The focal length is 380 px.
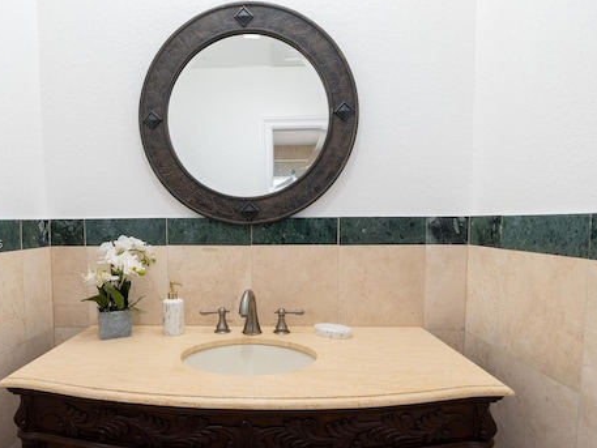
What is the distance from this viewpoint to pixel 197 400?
773mm

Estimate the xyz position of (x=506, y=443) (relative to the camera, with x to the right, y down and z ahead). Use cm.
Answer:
(60, 64, 116)

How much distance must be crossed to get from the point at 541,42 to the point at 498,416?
1.03 m

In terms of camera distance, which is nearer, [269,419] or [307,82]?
[269,419]

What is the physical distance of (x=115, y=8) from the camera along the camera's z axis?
4.09 ft

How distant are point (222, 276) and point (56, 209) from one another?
632 mm

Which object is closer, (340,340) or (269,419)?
(269,419)

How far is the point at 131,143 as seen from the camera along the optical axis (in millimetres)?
1267

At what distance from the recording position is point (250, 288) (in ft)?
4.27

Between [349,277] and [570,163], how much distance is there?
0.65 meters

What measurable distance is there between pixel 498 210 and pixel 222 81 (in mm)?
949

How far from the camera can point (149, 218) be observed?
1.27 metres

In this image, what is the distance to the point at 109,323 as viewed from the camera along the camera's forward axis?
112 cm

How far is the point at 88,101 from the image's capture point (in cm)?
125

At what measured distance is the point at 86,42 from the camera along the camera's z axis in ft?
4.09

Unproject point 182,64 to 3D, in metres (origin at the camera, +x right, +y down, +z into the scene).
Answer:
(-0.39, -0.52, 1.26)

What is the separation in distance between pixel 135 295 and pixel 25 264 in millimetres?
358

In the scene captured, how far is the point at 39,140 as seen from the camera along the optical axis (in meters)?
1.24

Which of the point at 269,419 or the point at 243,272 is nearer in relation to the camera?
the point at 269,419

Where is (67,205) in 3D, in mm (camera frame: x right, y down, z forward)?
(-814, -65, 1265)

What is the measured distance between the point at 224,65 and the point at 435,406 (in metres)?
1.15
